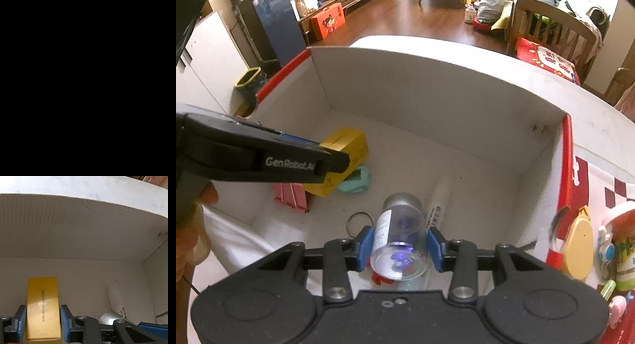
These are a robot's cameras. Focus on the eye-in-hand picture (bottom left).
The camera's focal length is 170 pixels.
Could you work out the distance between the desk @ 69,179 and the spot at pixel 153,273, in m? My estimate is 0.261 metres.
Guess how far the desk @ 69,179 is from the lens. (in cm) Around 36.2 centimetres.
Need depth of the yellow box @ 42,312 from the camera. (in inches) 5.3 inches or so.
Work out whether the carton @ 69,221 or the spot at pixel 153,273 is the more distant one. Probably the spot at pixel 153,273.
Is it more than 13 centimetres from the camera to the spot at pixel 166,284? Yes
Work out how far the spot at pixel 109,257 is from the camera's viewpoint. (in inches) The spot at pixel 109,257 sits about 10.6 inches away.
